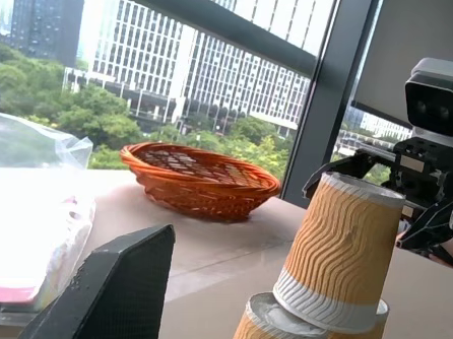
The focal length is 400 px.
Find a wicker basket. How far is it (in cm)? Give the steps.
Position in the image: (197, 183)
Edges: (128, 165), (265, 199)
Size in the image = √((265 − 128)² + (199 − 165)²) = 141 px
Physical size ≈ 20.9 cm
Distance = focal length × physical size ÷ size in the image = 400 × 20.9 ÷ 141 = 59.3 cm
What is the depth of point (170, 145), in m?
0.75
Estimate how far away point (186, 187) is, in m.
0.56
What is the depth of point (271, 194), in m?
0.64
